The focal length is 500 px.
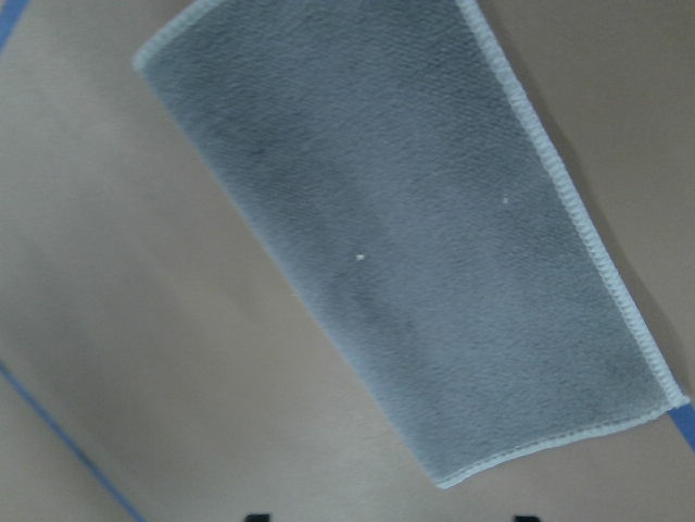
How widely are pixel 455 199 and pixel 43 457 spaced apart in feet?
1.229

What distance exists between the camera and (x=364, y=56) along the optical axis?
19.4 centimetres

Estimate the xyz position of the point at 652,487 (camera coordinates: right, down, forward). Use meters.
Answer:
(0.140, 0.105, 0.229)

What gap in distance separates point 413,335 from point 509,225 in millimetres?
70

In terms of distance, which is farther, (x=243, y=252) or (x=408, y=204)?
(x=243, y=252)

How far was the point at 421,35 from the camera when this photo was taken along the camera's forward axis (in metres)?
0.185

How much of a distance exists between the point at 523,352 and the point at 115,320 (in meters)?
0.241

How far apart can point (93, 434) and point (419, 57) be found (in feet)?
1.151

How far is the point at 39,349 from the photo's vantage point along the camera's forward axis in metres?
0.351

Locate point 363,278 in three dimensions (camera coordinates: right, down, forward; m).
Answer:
(0.007, 0.009, 0.232)

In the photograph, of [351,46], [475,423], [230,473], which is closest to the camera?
[351,46]

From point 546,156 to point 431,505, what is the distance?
0.663 feet

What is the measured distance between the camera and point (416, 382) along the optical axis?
0.245 metres

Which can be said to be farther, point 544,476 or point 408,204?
point 544,476

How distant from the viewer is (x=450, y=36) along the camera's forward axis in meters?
0.182

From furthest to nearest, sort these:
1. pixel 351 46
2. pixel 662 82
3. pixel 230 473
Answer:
pixel 230 473 → pixel 351 46 → pixel 662 82

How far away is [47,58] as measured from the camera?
0.822 feet

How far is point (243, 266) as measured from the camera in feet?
0.856

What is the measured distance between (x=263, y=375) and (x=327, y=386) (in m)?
0.040

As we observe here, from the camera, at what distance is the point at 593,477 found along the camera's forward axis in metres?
0.237

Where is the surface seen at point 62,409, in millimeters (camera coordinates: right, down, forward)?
(-212, 112, 372)

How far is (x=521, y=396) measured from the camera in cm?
22.9

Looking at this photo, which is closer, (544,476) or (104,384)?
(544,476)
